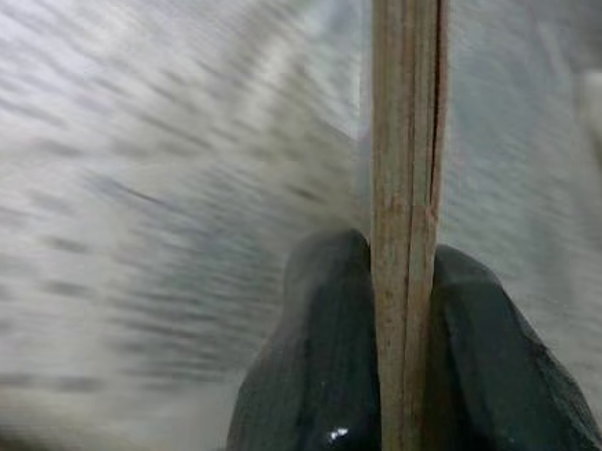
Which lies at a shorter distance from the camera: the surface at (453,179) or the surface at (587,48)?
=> surface at (453,179)
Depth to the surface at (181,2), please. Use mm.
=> 315
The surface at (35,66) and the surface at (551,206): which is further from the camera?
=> surface at (551,206)
